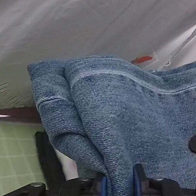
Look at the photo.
(1) Distance of the spot at 67,36 from the lens? Tell me briefly.
Solution: 37.3 centimetres from the camera.
(2) Depth ordering question: the spot at 28,37 in front of the spot at 78,150 relative to the camera? Reply YES or NO.
Solution: NO
(3) What's the distance from my viewpoint to the spot at 85,139? Tell me briefly.
Solution: 13.9 centimetres or so.
(4) Give me the depth of the spot at 116,140. Tell me briefly.
Solution: Roughly 13.2 centimetres.
(5) What's the as-the-crow-flies distance from the spot at 78,150 to the spot at 28,37? Tell me briefly.
Solution: Close to 26.0 centimetres.
(6) distance from the spot at 194,34 to the spot at 92,0? Tell me briefly.
Solution: 30.7 centimetres
(7) Could you check if the spot at 194,34 is closer to the camera than 21 centimetres? Reply YES or NO.
Solution: NO
